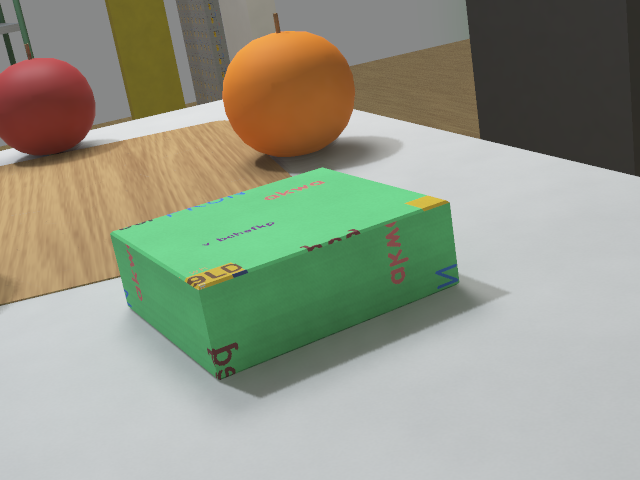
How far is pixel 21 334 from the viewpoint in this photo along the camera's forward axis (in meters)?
0.307

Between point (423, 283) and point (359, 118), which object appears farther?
point (359, 118)

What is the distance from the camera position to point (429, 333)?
25.7 centimetres

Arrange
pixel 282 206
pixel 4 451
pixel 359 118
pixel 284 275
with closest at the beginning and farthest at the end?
pixel 4 451, pixel 284 275, pixel 282 206, pixel 359 118

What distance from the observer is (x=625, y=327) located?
0.791 ft

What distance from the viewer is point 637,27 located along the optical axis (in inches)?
86.72

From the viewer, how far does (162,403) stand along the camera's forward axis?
9.56 inches

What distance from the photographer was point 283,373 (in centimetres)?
24.8

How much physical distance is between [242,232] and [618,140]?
221.3 centimetres

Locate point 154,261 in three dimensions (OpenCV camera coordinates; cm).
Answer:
(-4.9, 0.6, 26.9)

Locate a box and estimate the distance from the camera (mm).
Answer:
[284,265], 253 mm

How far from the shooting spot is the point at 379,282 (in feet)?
0.887

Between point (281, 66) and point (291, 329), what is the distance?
222mm

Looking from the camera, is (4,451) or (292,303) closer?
(4,451)

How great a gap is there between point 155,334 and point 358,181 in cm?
8.7

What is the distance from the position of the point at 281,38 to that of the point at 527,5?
7.263ft

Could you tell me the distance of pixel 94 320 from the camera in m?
0.309

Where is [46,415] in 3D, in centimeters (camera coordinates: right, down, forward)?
(-7.5, 4.8, 24.7)
